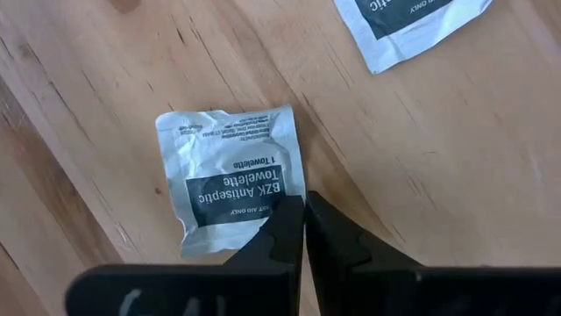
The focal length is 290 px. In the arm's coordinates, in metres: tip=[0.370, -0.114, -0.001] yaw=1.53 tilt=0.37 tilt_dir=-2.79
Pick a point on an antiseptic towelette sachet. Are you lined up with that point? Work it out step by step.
Antiseptic towelette sachet: at (230, 188)
Going straight down, the gripper lands at: (308, 210)
Gap right in the image ≈ -0.024 m
Gap up in the image ≈ 0.010 m
Image right, in the arm's axes = (cos(yaw), sin(yaw)) = (cos(1.53), sin(1.53)) = (0.041, 0.999)
Image up, in the arm's axes = (-sin(yaw), cos(yaw)) = (-0.999, 0.041)
Move = gap right · image right + gap up · image up = -0.024 · (0.041, 0.999) + 0.010 · (-0.999, 0.041) = (-0.011, -0.024) m
Goal = tip + move = (0.370, -0.114) + (-0.011, -0.024) = (0.359, -0.138) m
Distance to move = √((-0.011)² + (-0.024)²) = 0.026 m
Lined up (within 0.02 m)? 0.026 ≥ 0.02, so no
